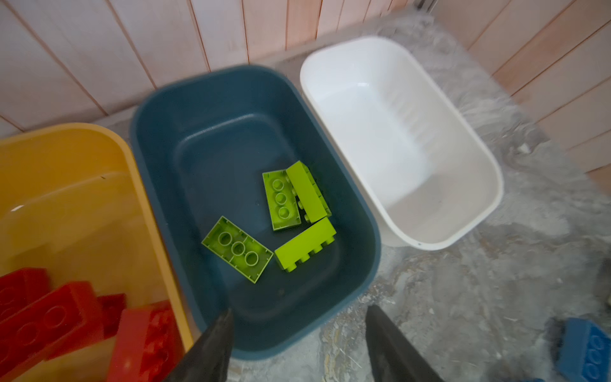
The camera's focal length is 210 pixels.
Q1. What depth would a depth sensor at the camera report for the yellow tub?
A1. 19.5 centimetres.

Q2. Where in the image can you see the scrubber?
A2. No scrubber in this image.

